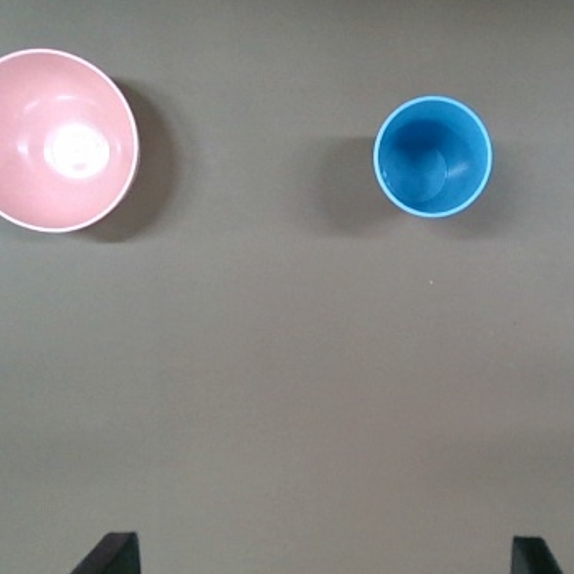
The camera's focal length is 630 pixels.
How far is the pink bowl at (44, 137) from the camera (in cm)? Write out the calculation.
Physical span ≈ 13.5 cm
Edge pixels: (2, 215), (92, 65)
Span in pixels = √((92 − 2)² + (215 − 65)²) = 175 px
Distance = focal length × physical span / span in pixels = 630 × 13.5 / 175 = 48.6 cm
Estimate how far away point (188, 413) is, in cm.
56.4
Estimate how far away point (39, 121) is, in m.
0.51
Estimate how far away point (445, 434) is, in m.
0.58
